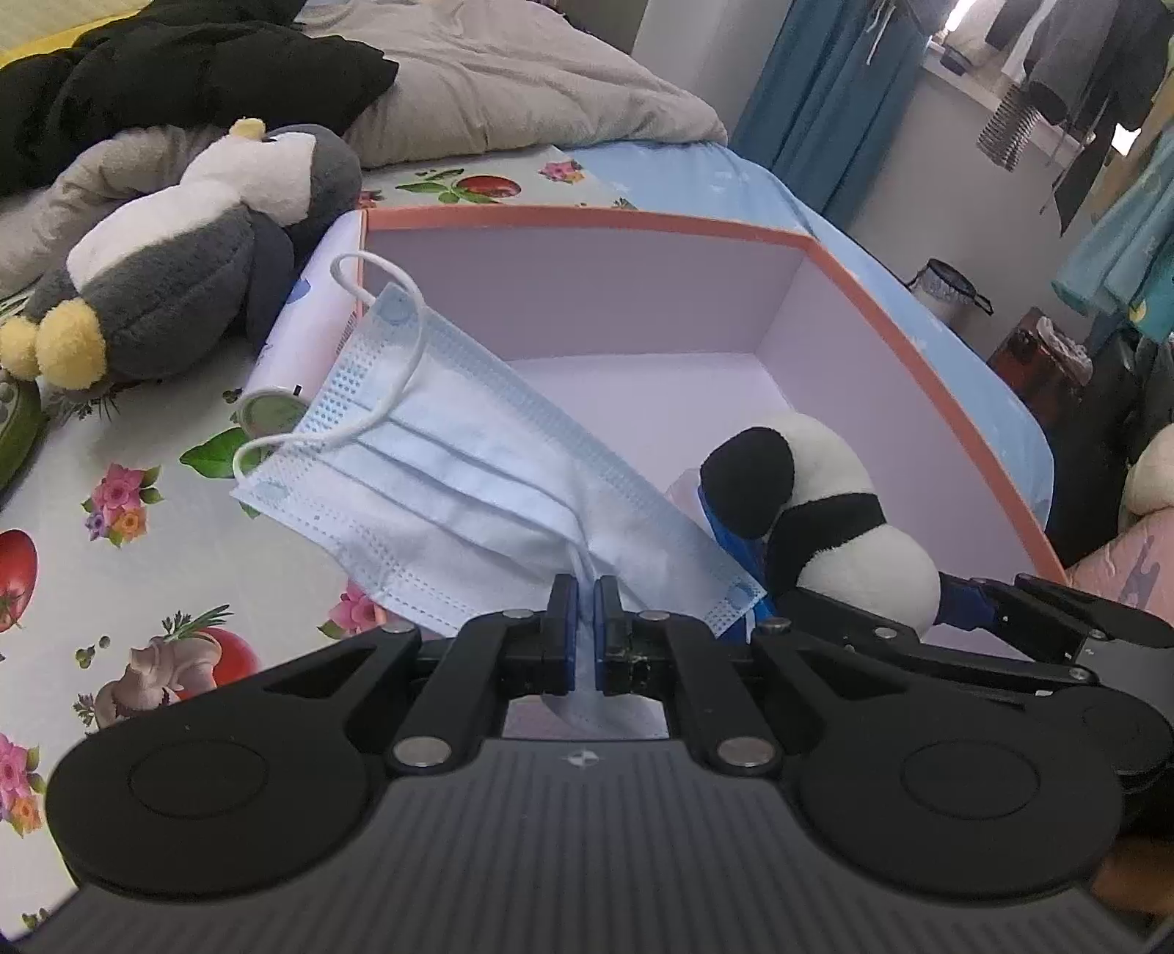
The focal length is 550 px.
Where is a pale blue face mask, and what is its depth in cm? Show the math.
Location: (450, 488)
Endpoints: (392, 611), (562, 412)
Span in the image = sqrt((562 - 392)**2 + (611 - 412)**2) = 262 px
True span ~ 7.9 cm
Distance from the camera = focal length * true span / span in the image = 550 * 7.9 / 262 = 16.6 cm
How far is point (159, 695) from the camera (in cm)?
18.5
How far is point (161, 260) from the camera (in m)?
0.219
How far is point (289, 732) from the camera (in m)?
0.057
